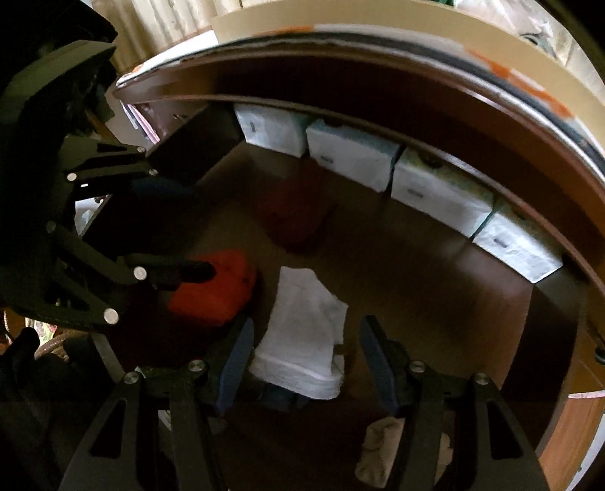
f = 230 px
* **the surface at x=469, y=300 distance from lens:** 16cm
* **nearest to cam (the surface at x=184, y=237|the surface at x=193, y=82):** the surface at x=193, y=82
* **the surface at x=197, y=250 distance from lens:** 22cm
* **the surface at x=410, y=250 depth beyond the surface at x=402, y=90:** 11cm
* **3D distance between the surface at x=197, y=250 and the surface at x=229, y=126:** 16cm
